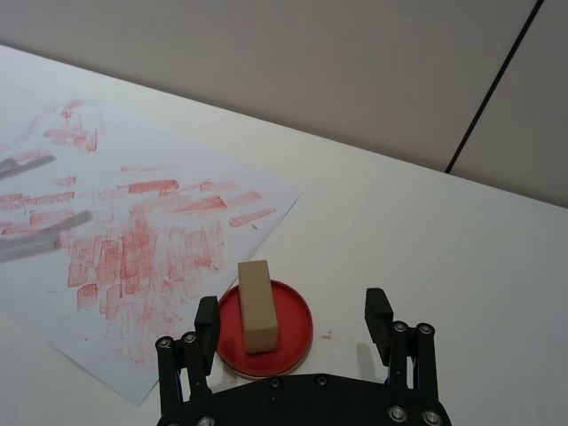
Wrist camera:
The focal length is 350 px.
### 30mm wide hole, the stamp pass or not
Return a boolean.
true

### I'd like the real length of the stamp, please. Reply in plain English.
From one end to the other, the stamp is roughly 55mm.

